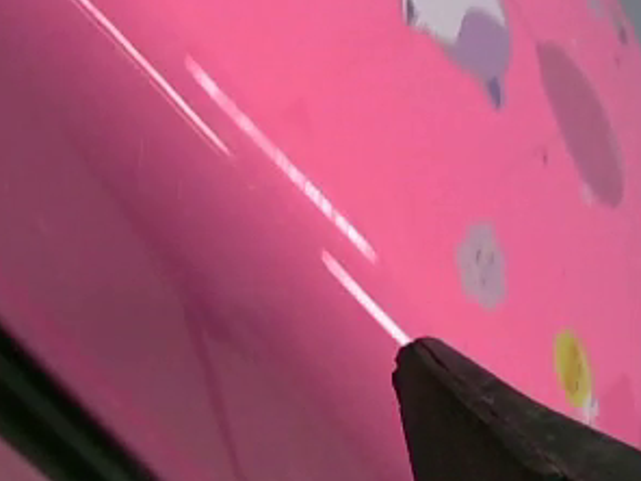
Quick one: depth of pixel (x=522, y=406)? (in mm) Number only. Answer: 111
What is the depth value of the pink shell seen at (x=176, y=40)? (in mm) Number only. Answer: 185
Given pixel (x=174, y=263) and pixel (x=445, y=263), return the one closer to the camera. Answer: pixel (x=174, y=263)
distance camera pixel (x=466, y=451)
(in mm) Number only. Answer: 110
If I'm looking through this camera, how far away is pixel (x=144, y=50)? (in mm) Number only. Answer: 180
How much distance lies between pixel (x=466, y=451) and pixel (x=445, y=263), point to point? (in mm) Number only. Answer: 136
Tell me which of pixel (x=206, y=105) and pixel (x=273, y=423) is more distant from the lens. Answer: pixel (x=273, y=423)
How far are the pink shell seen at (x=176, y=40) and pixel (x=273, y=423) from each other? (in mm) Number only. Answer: 104
